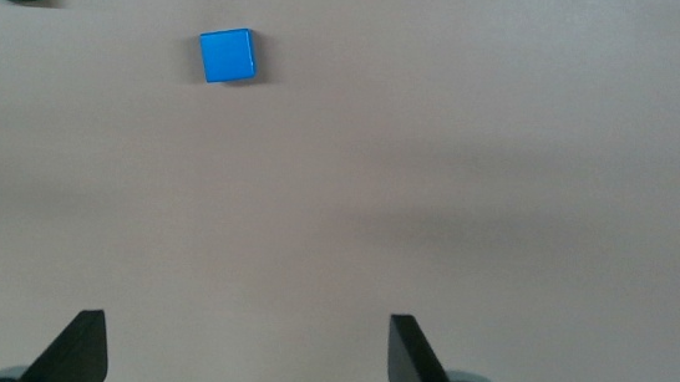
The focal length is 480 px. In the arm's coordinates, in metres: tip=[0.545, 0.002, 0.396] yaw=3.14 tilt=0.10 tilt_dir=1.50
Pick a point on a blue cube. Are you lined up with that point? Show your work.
Blue cube: at (228, 55)
Going straight down, the gripper lands at: (273, 127)
Gap right in the picture ≈ -0.043 m
Gap up in the picture ≈ 0.082 m
Picture right, in the arm's axes = (cos(yaw), sin(yaw)) = (cos(3.14), sin(3.14)) = (-1.000, 0.002)
Picture up, in the arm's axes = (-sin(yaw), cos(yaw)) = (-0.002, -1.000)
Move = gap right * picture right + gap up * picture up = -0.043 * (-1.000, 0.002) + 0.082 * (-0.002, -1.000) = (0.043, -0.082) m
Goal = tip + move = (0.545, 0.002) + (0.043, -0.082) = (0.588, -0.080) m
Length of the move = sqrt(0.043^2 + (-0.082)^2) = 0.093 m
Lined up (within 0.02 m)? 0.093 >= 0.02, so no
